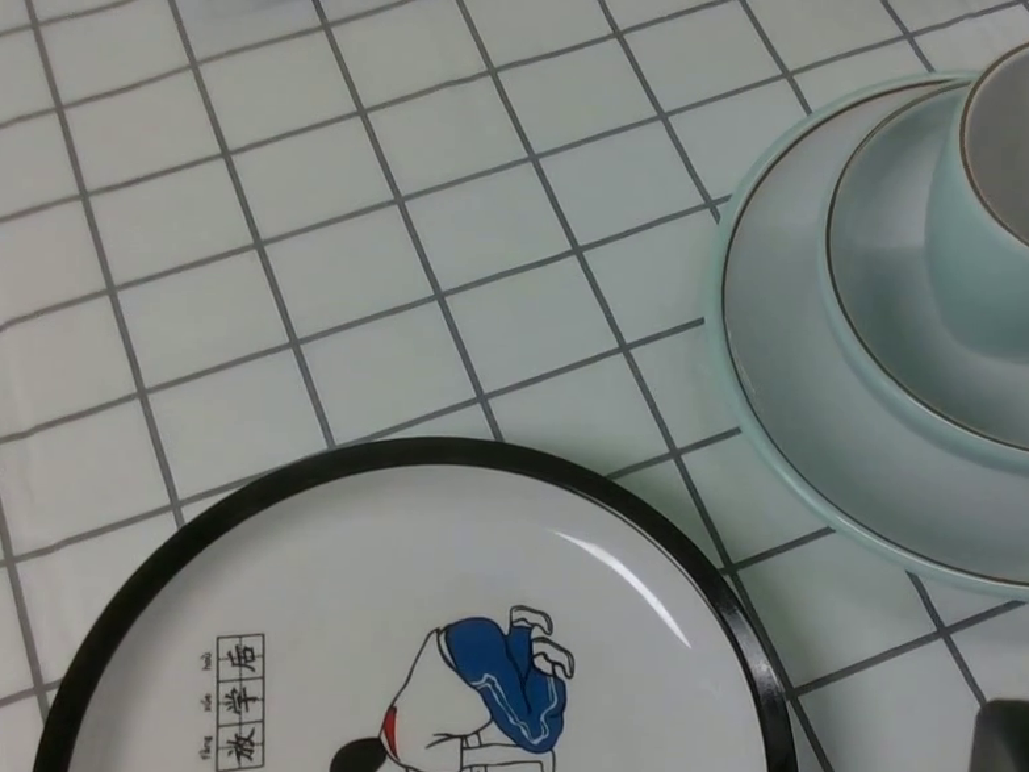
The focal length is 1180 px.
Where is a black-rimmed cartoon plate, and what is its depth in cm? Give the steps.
Position in the image: (418, 734)
Edges: (58, 693), (782, 693)
Span in the image = 782 - 58 = 724 px
True span ≈ 18.4 cm
Depth = focal length × true span / span in the image = 1180 × 18.4 / 724 = 30.0 cm
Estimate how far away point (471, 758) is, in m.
0.313
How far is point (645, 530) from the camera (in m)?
0.322
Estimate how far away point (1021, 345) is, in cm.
33.5
